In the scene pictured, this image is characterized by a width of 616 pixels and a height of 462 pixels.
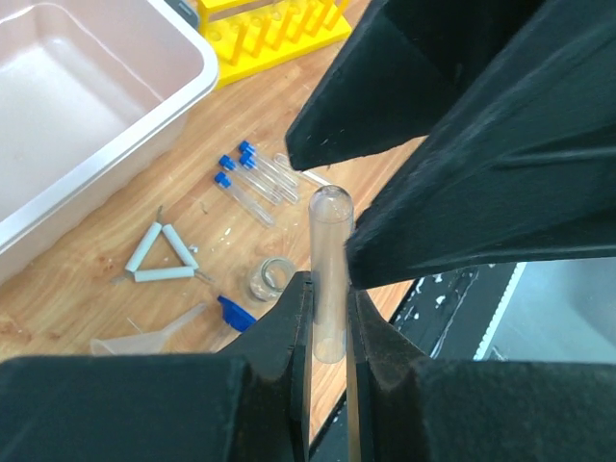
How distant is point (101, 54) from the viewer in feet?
1.425

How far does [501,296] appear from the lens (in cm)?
56.3

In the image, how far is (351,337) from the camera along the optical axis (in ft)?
0.316

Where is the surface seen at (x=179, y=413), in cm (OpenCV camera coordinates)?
(-1.0, 1.4, 3.2)

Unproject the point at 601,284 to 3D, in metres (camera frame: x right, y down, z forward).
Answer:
(0.479, 0.087, 0.645)

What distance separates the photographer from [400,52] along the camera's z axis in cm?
11.3

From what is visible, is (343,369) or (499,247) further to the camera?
(343,369)

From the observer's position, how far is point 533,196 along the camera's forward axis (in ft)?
0.268

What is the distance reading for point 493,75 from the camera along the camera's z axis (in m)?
0.070

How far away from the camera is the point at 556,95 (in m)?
0.069

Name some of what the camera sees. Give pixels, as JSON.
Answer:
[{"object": "clear glass tube", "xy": [331, 226]}]

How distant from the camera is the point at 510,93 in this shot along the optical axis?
0.066m

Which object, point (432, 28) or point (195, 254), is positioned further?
point (195, 254)

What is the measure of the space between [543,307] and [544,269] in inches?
2.38

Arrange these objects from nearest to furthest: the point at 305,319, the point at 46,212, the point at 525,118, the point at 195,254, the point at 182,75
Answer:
1. the point at 525,118
2. the point at 305,319
3. the point at 46,212
4. the point at 182,75
5. the point at 195,254

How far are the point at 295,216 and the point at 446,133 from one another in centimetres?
42.3

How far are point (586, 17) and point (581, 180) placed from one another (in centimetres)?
3.4

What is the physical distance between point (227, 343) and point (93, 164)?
0.219 metres
